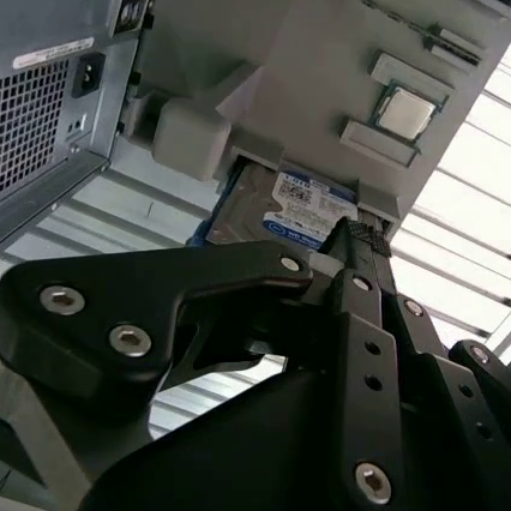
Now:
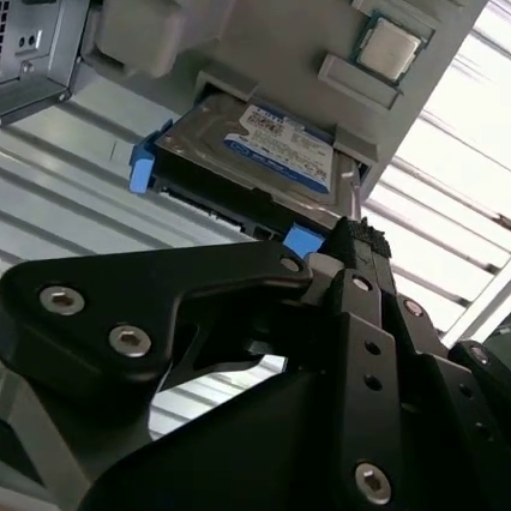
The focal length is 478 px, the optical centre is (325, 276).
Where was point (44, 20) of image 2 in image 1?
[89, 105]
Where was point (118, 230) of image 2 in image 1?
hidden
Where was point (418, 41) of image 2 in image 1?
[432, 106]
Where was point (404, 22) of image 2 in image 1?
[420, 89]
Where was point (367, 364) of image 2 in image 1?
on the gripper
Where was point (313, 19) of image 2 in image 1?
[334, 89]
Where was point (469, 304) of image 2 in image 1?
[489, 334]
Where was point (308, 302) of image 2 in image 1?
on the gripper
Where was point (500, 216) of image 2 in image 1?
out of view
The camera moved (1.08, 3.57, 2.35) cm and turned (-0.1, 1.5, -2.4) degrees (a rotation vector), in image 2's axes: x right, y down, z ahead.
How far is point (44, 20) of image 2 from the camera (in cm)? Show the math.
Same point in image 1: (89, 105)
Lens distortion: small
Corrected for the turn = (89, 105) rotated by (0.1, -1.5, 2.4) degrees = (81, 92)
Parallax in y = 92 - 20 = 72 px
Pixels from centre = 92 - 276 = -184 px
Depth = (focal length × move down - pixels from centre × move ahead) / parallax = (478 × 3.57 - (-184) × 2.35) / 72 = (1706.46 - (-432.4)) / 72 = 2138.86 / 72 = 29.7 cm
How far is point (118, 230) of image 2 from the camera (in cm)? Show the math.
Same point in image 1: hidden, so can't triangulate
Depth by eye ≈ 40.2 cm
